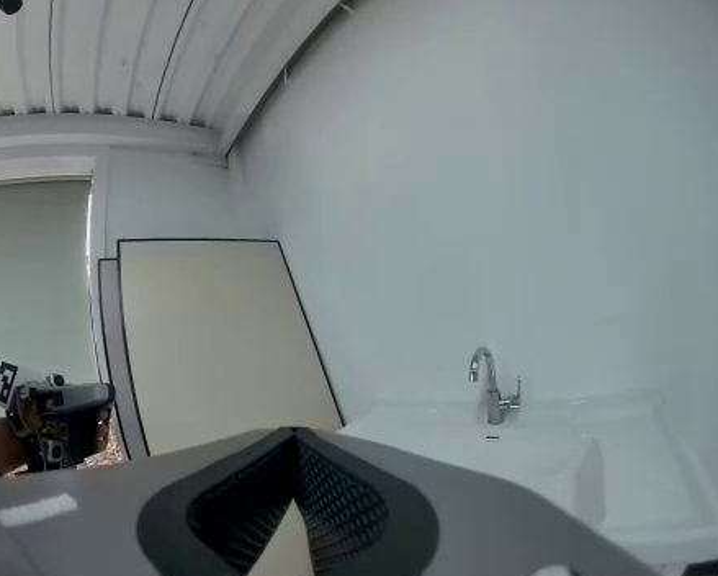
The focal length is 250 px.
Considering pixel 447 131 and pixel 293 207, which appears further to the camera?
pixel 293 207

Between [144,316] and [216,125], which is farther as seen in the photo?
[216,125]

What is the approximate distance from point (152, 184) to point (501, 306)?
211.1 cm

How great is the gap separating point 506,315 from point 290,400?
0.964 metres

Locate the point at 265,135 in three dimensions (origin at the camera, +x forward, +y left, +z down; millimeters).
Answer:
(1527, 610, -1101)

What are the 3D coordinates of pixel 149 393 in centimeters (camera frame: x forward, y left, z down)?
(66.4, 77.0, 39.6)

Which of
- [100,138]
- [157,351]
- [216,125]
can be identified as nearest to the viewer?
[157,351]

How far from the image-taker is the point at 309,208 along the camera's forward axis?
1307 millimetres

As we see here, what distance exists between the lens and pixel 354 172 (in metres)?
1.116

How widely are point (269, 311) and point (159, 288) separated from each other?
0.553 m

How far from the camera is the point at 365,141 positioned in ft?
3.489

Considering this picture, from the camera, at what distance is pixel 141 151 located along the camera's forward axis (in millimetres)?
1270

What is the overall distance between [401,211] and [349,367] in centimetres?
75.7

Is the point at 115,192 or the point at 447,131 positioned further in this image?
the point at 115,192

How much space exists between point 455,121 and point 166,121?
1.975 metres

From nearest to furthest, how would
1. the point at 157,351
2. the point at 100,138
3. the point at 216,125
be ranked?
the point at 157,351 < the point at 100,138 < the point at 216,125

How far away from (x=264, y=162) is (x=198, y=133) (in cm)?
71.6

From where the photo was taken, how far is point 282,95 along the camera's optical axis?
140.1cm

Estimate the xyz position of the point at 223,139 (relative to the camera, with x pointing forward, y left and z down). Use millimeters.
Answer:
(1622, 1014, -1211)

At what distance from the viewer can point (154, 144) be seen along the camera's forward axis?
1.317 m

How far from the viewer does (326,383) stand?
4.141 ft

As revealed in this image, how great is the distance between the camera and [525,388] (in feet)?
2.379

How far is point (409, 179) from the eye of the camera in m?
0.957
